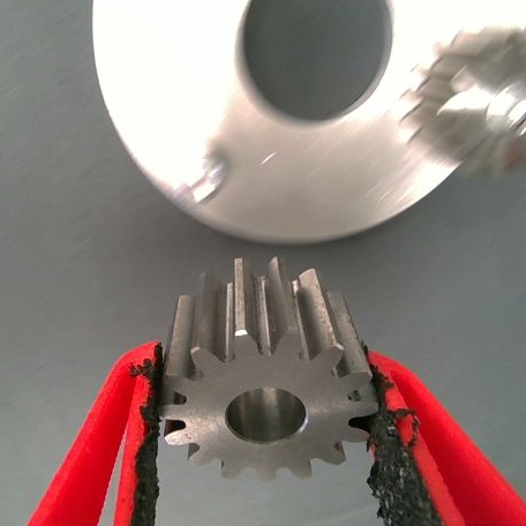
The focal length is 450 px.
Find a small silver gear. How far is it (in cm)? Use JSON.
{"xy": [268, 373], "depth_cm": 8.0}
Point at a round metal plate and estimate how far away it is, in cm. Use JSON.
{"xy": [264, 174], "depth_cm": 16.2}
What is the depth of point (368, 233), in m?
0.179
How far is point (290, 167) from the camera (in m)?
0.162
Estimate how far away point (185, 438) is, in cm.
8.9
